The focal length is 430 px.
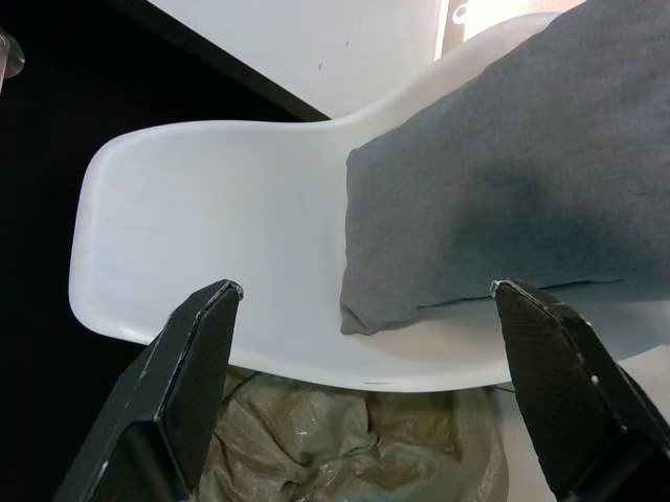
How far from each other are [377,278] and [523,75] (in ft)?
0.796

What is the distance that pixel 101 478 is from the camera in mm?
60

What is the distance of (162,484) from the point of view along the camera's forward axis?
0.073m

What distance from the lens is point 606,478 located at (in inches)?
2.81

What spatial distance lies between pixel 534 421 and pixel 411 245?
34.8 centimetres

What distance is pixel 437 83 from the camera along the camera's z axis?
0.502 meters

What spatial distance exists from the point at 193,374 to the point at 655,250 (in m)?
0.307

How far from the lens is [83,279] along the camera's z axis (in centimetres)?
40.1

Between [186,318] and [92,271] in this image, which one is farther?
[92,271]

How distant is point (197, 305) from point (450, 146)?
358 millimetres

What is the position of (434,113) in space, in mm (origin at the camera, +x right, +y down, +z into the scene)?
(100, -141, 441)

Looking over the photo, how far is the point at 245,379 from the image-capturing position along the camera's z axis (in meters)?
0.479

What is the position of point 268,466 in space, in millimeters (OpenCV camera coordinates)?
(-75, 234, 456)

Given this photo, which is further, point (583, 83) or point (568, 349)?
point (583, 83)

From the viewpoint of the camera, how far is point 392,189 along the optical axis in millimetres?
465

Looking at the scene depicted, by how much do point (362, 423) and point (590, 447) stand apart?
47.4cm

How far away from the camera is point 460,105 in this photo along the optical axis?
1.333 ft

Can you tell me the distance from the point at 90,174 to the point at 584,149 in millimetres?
447

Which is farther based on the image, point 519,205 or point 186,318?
point 519,205

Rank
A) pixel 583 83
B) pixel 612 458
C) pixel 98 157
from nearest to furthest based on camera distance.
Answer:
1. pixel 612 458
2. pixel 583 83
3. pixel 98 157

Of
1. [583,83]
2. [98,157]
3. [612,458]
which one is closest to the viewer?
[612,458]

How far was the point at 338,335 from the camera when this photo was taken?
49.2 cm

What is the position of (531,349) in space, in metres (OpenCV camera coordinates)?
(0.042, 0.022, 0.094)
